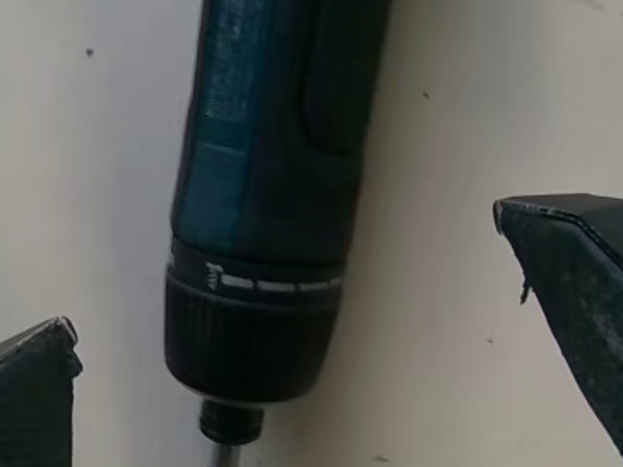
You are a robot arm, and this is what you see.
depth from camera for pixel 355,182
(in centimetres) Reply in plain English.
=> Close to 13.4 cm.
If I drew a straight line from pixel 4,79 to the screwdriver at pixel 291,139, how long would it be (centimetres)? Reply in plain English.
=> Roughly 8.4 cm in a straight line.
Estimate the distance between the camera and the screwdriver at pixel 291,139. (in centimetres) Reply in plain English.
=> Maybe 12.5 cm.
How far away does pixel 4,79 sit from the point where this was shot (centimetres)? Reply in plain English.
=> The camera is 16.1 cm from pixel 4,79.
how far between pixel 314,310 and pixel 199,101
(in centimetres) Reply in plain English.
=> Estimated: 4.6 cm.
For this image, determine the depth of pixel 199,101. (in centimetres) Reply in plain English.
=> 12.8 cm from the camera.
